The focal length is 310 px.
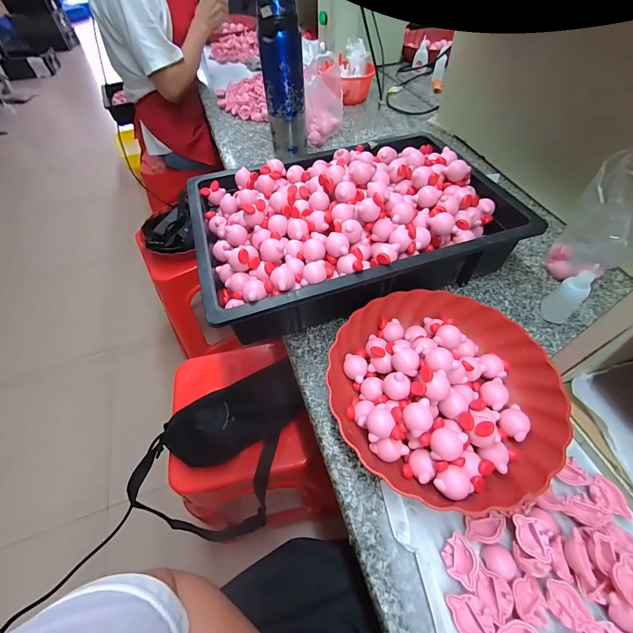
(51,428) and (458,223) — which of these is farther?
(51,428)

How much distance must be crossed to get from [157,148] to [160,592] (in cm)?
131.7

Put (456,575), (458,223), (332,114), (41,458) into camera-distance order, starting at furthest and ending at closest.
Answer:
(41,458)
(332,114)
(458,223)
(456,575)

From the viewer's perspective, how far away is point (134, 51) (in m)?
0.875

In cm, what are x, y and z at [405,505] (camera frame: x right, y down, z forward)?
(8.8, 18.5, 30.3)

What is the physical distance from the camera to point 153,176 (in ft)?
4.172

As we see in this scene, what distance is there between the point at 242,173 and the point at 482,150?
55.0cm

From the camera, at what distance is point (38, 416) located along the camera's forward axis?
1.308 metres

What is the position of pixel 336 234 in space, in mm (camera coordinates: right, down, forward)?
(24, -100, 376)

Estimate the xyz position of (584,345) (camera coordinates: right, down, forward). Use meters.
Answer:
(0.255, 0.027, 0.295)

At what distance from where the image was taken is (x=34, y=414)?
1.310 m

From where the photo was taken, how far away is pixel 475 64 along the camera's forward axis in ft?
2.215

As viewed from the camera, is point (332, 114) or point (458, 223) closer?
point (458, 223)

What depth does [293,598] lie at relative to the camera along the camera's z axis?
0.347m

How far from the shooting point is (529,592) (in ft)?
0.849

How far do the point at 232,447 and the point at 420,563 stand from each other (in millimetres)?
395

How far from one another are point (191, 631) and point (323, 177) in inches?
19.01

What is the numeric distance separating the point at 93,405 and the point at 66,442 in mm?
166

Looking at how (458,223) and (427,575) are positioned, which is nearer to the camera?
(427,575)

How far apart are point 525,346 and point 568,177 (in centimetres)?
38.0

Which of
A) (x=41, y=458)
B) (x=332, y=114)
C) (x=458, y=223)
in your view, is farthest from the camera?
(x=41, y=458)

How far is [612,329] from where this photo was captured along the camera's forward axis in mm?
267

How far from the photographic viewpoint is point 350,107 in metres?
0.912
